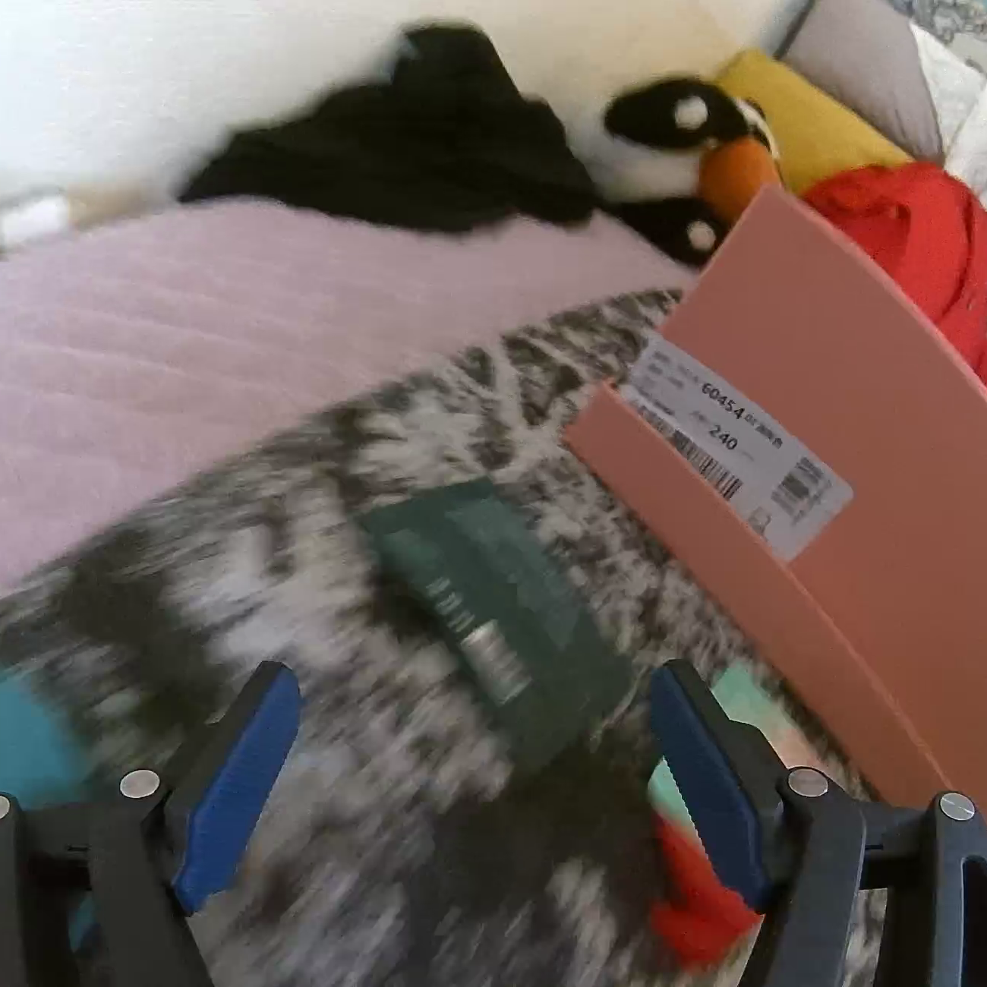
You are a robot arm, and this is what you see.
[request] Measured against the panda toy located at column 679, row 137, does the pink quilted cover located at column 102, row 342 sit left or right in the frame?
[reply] Left.
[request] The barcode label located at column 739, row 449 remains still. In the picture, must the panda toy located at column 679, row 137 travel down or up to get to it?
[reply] Down.
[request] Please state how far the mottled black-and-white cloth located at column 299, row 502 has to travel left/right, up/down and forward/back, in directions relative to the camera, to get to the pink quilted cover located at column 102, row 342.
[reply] Left: 8.6 centimetres, up: 5.9 centimetres and forward: 1.0 centimetres.
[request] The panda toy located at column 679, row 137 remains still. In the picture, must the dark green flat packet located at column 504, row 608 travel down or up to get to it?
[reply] Up.
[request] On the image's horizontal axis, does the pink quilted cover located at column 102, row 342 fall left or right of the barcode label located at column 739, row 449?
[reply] Left.
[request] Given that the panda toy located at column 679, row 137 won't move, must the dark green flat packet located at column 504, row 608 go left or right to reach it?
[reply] Right.
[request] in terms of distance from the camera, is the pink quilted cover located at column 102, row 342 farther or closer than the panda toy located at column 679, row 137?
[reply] Closer.
